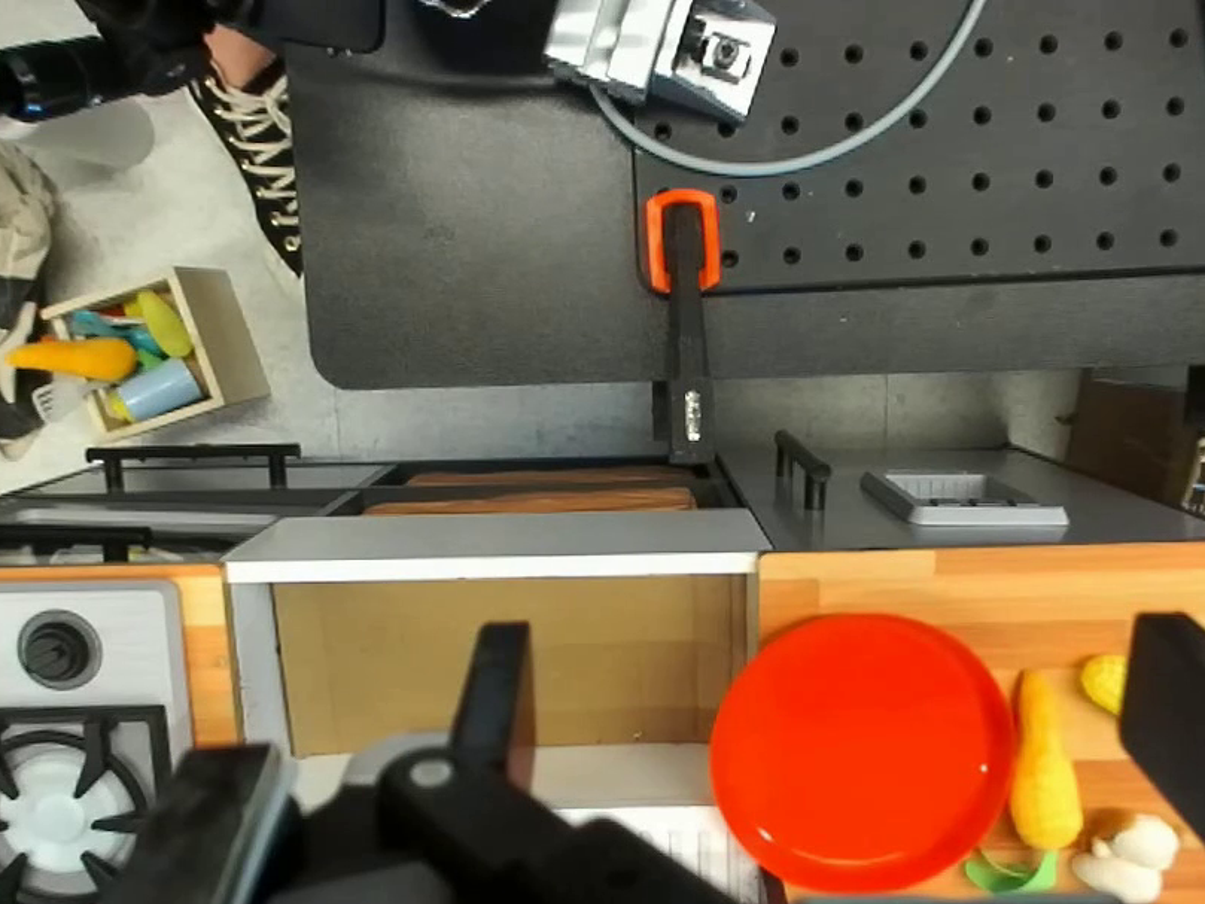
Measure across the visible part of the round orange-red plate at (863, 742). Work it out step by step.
Physical span ≈ 18.5 cm
Opposite edges: (711, 754), (1013, 754)
Span in pixels = 1013 - 711 = 302 px
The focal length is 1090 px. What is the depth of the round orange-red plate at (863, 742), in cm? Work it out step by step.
Distance from the camera = focal length · physical span / span in pixels = 1090 · 18.5 / 302 = 66.8 cm
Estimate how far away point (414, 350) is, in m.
0.49
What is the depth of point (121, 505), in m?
1.03
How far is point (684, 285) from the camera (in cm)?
45.4
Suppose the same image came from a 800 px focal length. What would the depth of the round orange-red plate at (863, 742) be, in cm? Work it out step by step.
Distance from the camera = focal length · physical span / span in pixels = 800 · 18.5 / 302 = 49.0 cm
